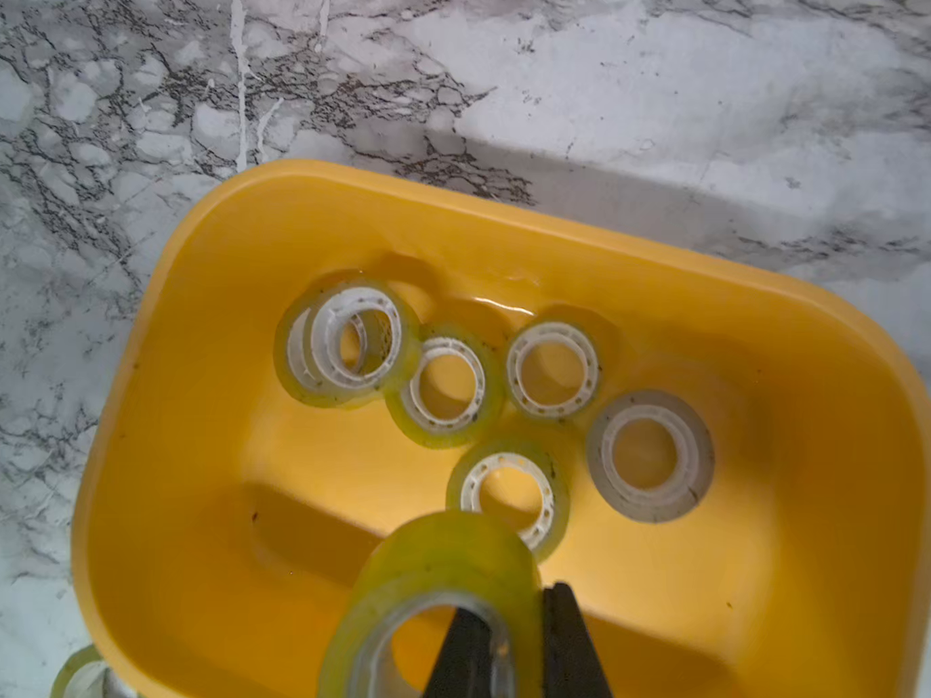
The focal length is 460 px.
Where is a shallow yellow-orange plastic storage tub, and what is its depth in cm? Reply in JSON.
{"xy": [755, 608], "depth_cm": 17.7}
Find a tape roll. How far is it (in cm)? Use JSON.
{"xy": [457, 560], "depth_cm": 8.3}
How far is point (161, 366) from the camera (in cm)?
16.0
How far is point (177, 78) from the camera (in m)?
0.24
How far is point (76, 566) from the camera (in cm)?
14.4
